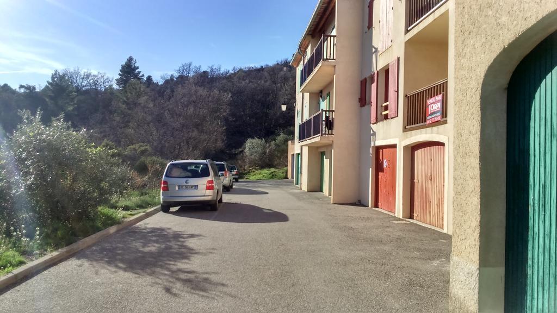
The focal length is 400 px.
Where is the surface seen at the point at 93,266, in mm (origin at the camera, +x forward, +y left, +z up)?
(6508, 2989, -1777)

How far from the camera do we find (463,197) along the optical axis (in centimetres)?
426

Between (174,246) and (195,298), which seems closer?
(195,298)

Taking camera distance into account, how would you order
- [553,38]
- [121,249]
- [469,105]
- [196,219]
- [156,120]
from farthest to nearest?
[156,120] > [196,219] > [121,249] > [469,105] > [553,38]

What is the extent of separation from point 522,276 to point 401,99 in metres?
8.88

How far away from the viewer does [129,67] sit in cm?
6544

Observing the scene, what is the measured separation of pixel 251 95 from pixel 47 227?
181 ft

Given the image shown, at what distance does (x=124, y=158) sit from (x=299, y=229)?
1682 centimetres

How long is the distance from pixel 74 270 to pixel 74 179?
343 cm

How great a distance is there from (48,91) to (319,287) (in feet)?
154

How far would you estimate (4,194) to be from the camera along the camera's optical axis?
7809 mm

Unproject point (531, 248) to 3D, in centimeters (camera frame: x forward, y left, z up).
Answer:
(369, -232, -84)

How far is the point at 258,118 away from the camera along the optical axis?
61.8 metres

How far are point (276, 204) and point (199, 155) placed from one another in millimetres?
18879

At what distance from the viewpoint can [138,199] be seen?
14.7 meters

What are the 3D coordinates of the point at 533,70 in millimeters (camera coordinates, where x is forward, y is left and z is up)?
(3773, -2390, 807)

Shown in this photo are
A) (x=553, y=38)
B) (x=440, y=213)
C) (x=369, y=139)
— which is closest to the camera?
(x=553, y=38)

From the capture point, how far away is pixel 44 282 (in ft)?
18.6

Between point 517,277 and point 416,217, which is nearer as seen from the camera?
point 517,277

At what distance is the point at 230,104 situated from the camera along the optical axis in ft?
198

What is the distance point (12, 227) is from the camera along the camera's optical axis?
7.72 metres

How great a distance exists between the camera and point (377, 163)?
14594mm

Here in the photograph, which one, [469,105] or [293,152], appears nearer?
[469,105]
